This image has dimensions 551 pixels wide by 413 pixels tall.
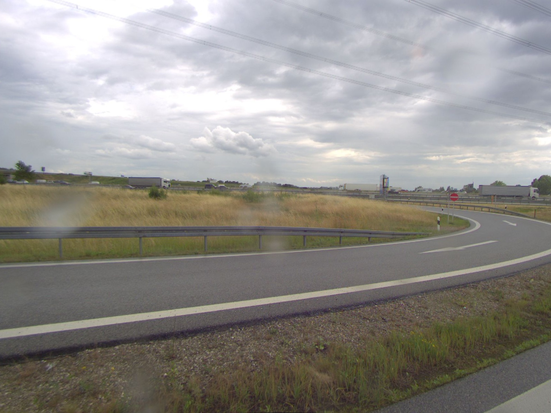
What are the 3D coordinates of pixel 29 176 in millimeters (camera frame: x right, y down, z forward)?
(-55763, -6554, 78645)

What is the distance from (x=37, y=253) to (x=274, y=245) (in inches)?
278

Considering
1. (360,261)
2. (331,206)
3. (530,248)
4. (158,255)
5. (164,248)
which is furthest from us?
(331,206)

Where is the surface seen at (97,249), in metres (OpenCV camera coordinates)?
(-6.15, 1.43, 11.94)

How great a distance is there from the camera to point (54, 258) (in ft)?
28.8

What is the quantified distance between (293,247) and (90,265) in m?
6.09

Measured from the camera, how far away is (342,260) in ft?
28.9

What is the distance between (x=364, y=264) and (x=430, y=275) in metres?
1.61

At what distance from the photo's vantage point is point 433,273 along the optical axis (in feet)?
23.2

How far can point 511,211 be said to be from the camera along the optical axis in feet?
134

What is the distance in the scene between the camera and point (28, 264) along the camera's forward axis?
305 inches

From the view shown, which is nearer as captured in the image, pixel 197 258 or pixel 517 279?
pixel 517 279

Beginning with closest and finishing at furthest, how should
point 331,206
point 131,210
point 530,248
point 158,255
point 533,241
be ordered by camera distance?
point 158,255 → point 530,248 → point 533,241 → point 131,210 → point 331,206

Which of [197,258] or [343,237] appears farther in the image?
[343,237]

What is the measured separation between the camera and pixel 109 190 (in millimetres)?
46844

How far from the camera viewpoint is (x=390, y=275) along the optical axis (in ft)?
22.2

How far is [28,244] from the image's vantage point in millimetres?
11180

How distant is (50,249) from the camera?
11342mm

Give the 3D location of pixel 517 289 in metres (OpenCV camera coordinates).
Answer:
(4.48, 1.48, 6.14)

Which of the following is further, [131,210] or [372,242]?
[131,210]

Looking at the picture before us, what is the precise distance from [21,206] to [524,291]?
74.0 ft

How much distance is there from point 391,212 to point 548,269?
2187 cm

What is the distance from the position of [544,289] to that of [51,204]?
22.1m
